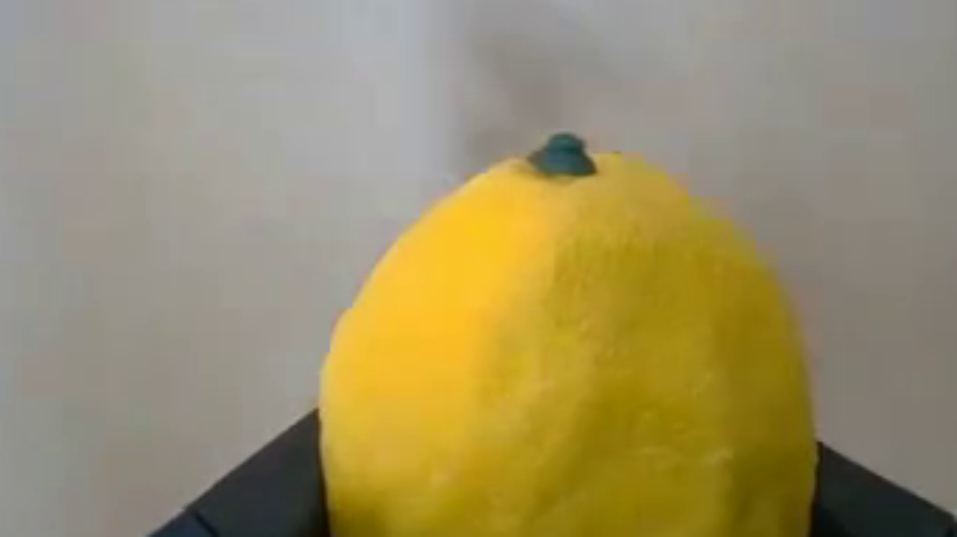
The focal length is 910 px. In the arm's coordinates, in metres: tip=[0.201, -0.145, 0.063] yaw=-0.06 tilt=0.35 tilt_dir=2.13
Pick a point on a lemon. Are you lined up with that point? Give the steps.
Lemon: pixel (566, 457)
Going straight down, the gripper lands at: (511, 440)
Gap right in the picture ≈ 0.009 m
Gap up in the picture ≈ 0.011 m
Picture right, in the arm's axes = (cos(yaw), sin(yaw)) = (cos(-0.06), sin(-0.06)) = (0.998, -0.060)
Picture up, in the arm's axes = (-sin(yaw), cos(yaw)) = (0.060, 0.998)
Move = gap right × picture right + gap up × picture up = 0.009 × (0.998, -0.060) + 0.011 × (0.060, 0.998) = (0.010, 0.010) m
Target = tip + move = (0.201, -0.145) + (0.010, 0.010) = (0.211, -0.135) m
Length of the move = √(0.010² + 0.010²) = 0.014 m
Lined up (within 0.02 m)? 0.014 < 0.02, so yes
